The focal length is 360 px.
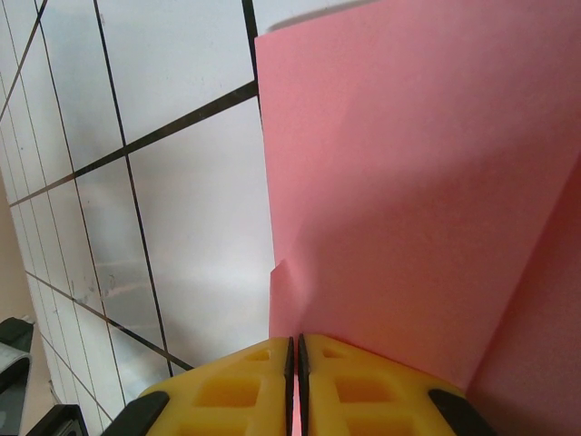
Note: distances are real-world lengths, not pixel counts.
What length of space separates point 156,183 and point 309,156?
0.087 meters

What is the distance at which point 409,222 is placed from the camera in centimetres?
6.6

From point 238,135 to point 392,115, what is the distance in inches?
1.91

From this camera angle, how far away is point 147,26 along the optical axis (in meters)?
0.127

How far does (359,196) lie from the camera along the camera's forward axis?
7.3cm

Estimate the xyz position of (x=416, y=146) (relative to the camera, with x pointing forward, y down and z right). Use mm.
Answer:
(64, -13, 23)

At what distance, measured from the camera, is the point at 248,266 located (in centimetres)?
11.0

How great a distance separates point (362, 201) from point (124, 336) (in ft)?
0.672

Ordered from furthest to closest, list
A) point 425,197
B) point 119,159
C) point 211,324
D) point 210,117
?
point 119,159, point 211,324, point 210,117, point 425,197

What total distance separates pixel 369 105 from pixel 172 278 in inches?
4.56

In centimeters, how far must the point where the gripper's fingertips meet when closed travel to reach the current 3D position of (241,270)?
3.3

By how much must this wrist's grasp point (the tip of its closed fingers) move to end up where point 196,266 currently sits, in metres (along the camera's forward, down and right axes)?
(0.042, -0.018, -0.037)

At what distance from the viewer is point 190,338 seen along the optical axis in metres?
0.152

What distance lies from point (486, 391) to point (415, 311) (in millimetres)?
17

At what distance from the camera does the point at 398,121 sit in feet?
0.216

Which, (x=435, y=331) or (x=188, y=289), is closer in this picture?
(x=435, y=331)

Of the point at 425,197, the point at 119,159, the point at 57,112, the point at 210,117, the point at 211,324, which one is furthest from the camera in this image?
the point at 57,112

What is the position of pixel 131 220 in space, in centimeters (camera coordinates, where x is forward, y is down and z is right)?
(17.5, -0.1, -7.8)

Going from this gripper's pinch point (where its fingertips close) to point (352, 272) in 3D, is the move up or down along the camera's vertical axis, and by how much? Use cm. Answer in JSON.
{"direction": "up", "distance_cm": 2.3}

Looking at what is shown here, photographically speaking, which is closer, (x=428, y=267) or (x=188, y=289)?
(x=428, y=267)

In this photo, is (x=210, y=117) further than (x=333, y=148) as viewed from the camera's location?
Yes

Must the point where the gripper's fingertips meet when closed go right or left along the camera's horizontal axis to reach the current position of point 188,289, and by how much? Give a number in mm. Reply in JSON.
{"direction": "left", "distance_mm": 43}

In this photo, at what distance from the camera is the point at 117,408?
277 millimetres

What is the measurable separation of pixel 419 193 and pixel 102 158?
0.178 m

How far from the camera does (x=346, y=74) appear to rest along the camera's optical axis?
0.237ft

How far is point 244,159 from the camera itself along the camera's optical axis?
0.332 feet

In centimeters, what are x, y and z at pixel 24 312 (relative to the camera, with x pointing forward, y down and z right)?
(56.6, 14.5, -42.4)
